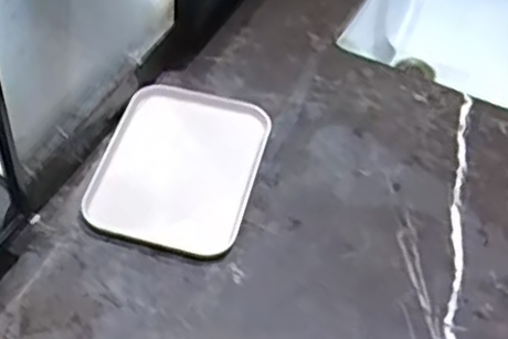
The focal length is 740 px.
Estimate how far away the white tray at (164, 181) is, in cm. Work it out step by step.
Edges: (200, 92), (151, 245)
Physical size ≈ 16.1 cm
Apparent size = √((200 - 151)² + (245 - 92)²) = 161 px
Distance from the camera = focal length · physical size / apparent size = 740 · 16.1 / 161 = 74.0 cm
